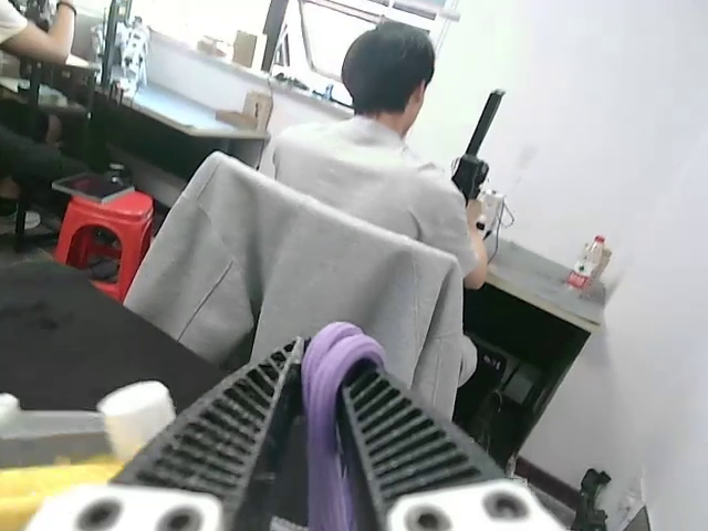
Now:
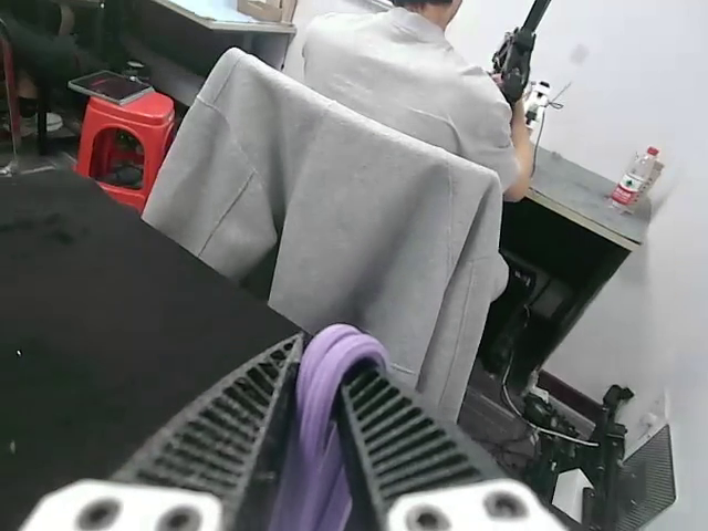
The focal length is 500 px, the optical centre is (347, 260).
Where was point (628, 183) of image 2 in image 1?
[581, 268]
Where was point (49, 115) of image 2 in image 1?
[28, 213]
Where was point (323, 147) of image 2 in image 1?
[298, 237]
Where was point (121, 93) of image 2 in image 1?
[102, 192]
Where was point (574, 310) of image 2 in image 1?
[545, 393]
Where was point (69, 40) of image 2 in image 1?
[54, 146]
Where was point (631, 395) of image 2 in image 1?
[608, 479]
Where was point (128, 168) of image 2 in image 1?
[105, 263]
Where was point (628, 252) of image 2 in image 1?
[589, 334]
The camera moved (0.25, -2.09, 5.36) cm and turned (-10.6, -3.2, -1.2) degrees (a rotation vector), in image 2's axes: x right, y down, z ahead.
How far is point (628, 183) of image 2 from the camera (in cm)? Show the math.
In image 1: (581, 268)
Lens distortion: small
Without the rotation = (581, 268) rotated by (10.6, 3.2, 1.2) degrees = (620, 179)
Shift in x = 620 − 628 = -8 px, too small to triangulate
Depth ≈ 175.6 cm
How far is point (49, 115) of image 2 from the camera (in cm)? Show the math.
In image 1: (28, 213)
Lens distortion: small
Without the rotation = (28, 213) rotated by (10.6, 3.2, 1.2) degrees = (58, 114)
Shift in x = 58 − 49 = 9 px, too small to triangulate
Depth ≈ 204.7 cm
